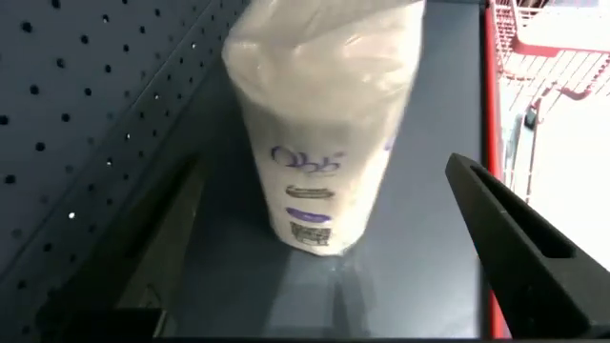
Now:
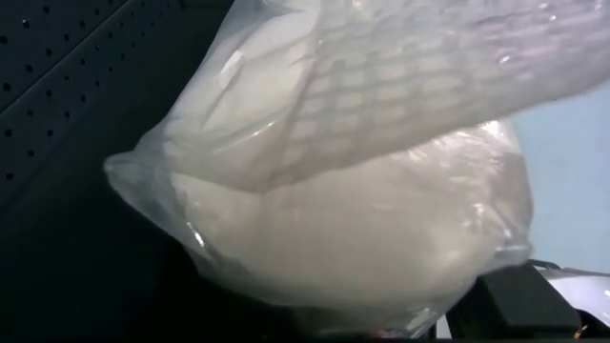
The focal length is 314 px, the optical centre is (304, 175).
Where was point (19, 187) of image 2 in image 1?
[132, 187]
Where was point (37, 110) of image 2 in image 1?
[146, 113]
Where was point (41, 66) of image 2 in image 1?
[151, 69]
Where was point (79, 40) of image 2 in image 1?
[180, 39]
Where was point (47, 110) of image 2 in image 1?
[153, 111]
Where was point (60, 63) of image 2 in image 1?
[165, 64]
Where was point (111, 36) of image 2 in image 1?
[204, 31]
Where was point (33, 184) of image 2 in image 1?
[143, 184]
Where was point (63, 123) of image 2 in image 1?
[165, 123]
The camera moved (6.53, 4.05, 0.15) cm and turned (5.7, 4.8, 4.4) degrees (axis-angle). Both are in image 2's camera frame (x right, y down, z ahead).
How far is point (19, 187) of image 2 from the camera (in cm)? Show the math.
Same point in image 1: (132, 187)
Lens distortion: small
Without the rotation = (132, 187) rotated by (-5.7, -4.8, -4.4) degrees = (97, 235)
Parallax in x = 97 - 19 = 78 px
Pixels from centre = 97 - 304 = -207 px
Depth = (focal length * move right - pixels from centre * move ahead) / parallax = (314 * 6.53 - (-207) * 0.15) / 78 = (2050.42 - (-31.05)) / 78 = 2081.47 / 78 = 26.7 cm
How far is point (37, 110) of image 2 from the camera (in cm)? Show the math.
Same point in image 1: (146, 113)
Lens distortion: small
Without the rotation = (146, 113) rotated by (-5.7, -4.8, -4.4) degrees = (111, 156)
Parallax in x = 111 - 37 = 74 px
Pixels from centre = 111 - 304 = -193 px
Depth = (focal length * move right - pixels from centre * move ahead) / parallax = (314 * 6.53 - (-193) * 0.15) / 74 = (2050.42 - (-28.95)) / 74 = 2079.37 / 74 = 28.1 cm
